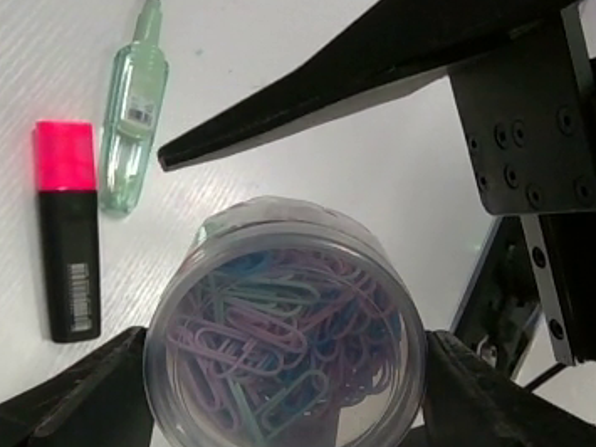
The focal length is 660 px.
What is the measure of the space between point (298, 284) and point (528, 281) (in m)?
0.438

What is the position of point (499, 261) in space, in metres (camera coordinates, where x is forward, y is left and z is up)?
(0.529, -0.164, -0.031)

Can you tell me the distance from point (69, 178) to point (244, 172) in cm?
11.1

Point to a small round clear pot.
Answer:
[282, 345]

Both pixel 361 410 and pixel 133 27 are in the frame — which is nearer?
pixel 361 410

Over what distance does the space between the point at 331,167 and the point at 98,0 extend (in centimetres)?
17.3

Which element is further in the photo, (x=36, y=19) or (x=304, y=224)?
(x=36, y=19)

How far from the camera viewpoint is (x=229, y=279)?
13.5 centimetres

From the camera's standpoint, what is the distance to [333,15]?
0.439 metres

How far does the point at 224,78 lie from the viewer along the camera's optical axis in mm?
383

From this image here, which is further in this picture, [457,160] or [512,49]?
[457,160]

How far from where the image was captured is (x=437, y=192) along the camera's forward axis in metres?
0.504

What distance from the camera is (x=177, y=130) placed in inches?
14.31

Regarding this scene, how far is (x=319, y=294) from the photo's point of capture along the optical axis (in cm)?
13.7

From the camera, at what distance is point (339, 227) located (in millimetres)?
143

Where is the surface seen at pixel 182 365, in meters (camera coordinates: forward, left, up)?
(0.134, 0.024, -0.029)

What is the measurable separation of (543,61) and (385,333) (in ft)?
0.216

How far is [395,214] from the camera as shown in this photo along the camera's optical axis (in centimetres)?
47.4
